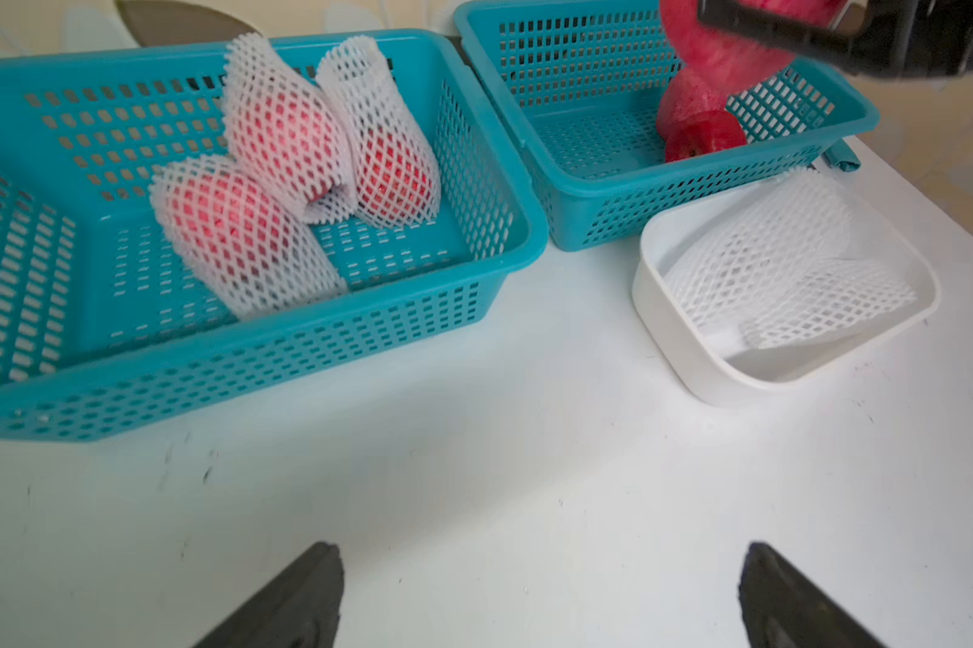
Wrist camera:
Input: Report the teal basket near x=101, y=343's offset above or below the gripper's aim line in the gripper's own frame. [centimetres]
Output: down by 5
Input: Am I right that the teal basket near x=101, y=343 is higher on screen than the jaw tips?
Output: yep
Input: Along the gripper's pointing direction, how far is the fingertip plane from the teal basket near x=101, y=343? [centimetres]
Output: 19
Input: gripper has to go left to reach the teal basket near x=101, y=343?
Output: yep
